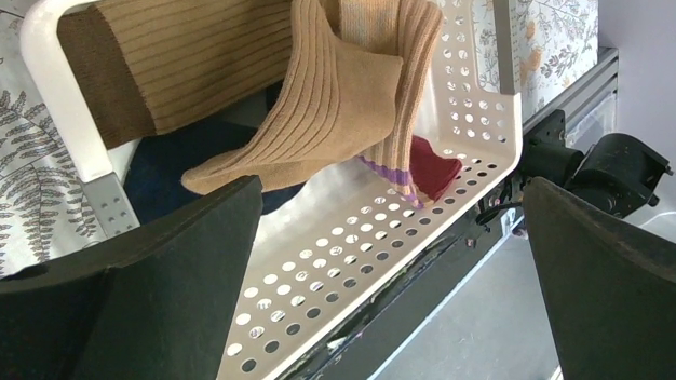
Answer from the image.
Operator: Should a gripper that must stay clear of the brown sock at <328, 120> avoid moving left from the red sock at <433, 170>, as seen by the camera?
Robot: yes
Operator: From the camera, which is not to the left of the other, the red sock at <433, 170> or the brown sock at <328, 120>?
Robot: the red sock
